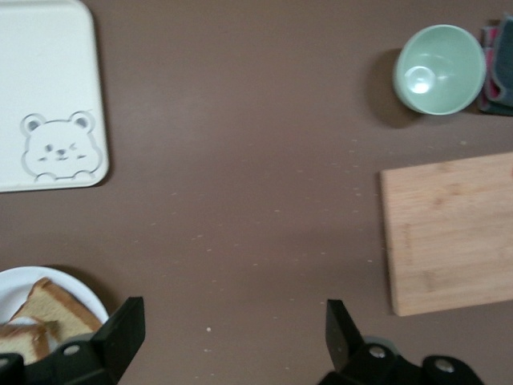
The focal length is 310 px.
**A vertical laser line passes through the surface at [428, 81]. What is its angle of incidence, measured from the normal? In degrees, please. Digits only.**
6

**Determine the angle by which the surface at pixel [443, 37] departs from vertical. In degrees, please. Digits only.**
35

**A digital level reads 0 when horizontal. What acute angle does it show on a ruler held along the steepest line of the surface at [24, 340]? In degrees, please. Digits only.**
11

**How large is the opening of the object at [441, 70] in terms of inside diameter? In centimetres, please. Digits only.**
11.1

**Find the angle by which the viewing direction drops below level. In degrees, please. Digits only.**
85

